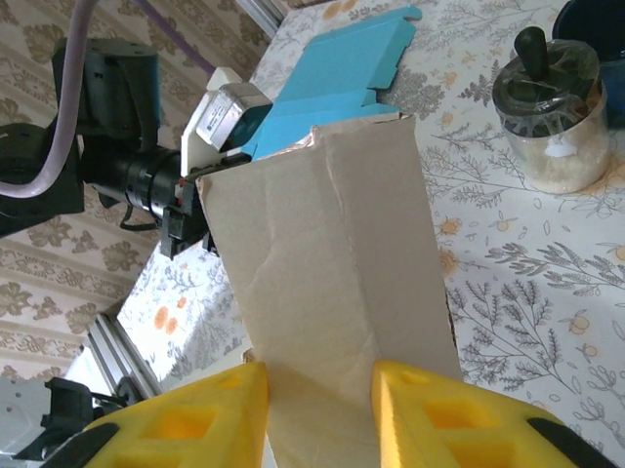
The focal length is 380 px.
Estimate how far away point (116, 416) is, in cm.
6.6
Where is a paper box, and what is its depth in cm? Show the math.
Position in the image: (322, 228)
Opposite edges: (243, 315), (441, 279)
Size in pixels = √((441 - 243)² + (315 - 279)²) = 201 px
Real size ≈ 5.0 cm
Depth = focal length × real size / size in pixels = 380 × 5.0 / 201 = 9.5 cm
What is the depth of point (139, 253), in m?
0.798
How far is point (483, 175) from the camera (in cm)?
37.0
